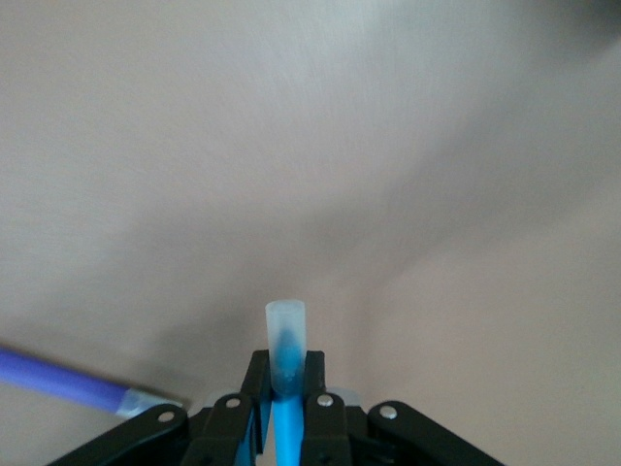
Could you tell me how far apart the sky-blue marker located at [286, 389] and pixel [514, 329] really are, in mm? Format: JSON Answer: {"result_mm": 177}
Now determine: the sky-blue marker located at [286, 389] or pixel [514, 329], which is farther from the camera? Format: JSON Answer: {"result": "pixel [514, 329]"}
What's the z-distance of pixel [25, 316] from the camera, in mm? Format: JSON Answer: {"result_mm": 218}
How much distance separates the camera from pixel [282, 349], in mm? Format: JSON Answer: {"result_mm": 145}
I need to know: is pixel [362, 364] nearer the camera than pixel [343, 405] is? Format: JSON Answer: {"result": false}
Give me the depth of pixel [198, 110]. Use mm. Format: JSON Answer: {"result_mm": 200}
